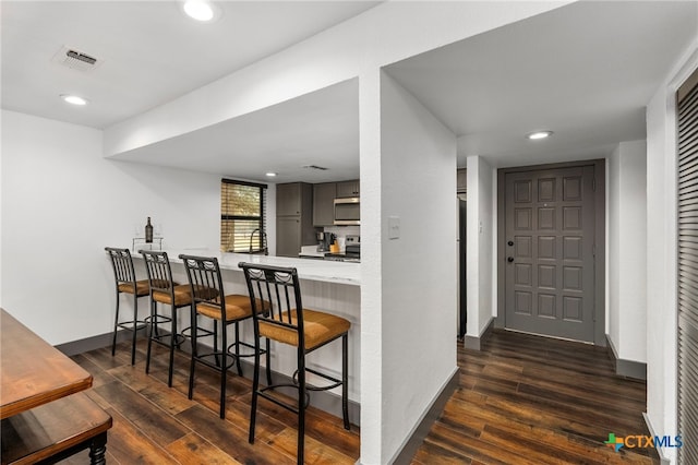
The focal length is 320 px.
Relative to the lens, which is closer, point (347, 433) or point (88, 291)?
point (347, 433)

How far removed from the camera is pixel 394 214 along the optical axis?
1.71m

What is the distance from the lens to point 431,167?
7.23 ft

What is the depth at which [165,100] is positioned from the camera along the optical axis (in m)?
2.68

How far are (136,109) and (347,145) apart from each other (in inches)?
75.5

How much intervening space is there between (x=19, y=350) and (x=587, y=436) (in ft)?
10.1

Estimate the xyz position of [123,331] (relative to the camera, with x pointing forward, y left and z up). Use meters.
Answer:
(3.69, 2.58, -1.13)

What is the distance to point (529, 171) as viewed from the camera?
398cm

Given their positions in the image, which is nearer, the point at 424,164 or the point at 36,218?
the point at 424,164

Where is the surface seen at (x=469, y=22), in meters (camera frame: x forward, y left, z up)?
(1.31, -0.49, 0.86)

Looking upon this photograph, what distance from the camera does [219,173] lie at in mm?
4543

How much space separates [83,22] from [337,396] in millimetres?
2640

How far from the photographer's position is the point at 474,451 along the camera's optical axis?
6.25 ft

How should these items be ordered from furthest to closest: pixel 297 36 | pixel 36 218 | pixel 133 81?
pixel 36 218 > pixel 133 81 > pixel 297 36

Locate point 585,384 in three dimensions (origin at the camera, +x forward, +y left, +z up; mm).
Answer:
(2701, -1984, -1278)

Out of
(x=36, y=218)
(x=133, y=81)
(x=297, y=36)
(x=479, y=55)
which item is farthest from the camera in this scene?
(x=36, y=218)

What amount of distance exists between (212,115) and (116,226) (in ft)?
7.12

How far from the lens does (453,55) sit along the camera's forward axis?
1.46 metres

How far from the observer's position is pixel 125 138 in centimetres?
316

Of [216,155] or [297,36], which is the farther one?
[216,155]

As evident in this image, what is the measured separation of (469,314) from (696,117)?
8.28ft

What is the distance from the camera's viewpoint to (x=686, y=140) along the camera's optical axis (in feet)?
5.01

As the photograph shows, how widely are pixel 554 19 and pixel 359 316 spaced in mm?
1761
